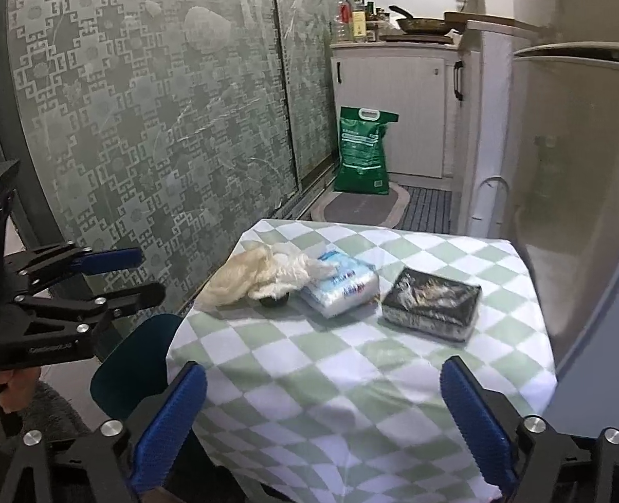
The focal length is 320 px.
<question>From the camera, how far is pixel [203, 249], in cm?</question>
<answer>about 80.9 cm</answer>
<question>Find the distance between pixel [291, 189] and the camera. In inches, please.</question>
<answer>about 48.9 in</answer>
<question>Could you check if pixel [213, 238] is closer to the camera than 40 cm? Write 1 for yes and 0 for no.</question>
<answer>0</answer>
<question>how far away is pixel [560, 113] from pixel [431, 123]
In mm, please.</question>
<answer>about 1263 mm</answer>
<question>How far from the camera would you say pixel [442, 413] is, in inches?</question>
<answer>about 7.1 in</answer>
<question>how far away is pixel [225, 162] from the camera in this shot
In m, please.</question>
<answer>about 0.840 m</answer>
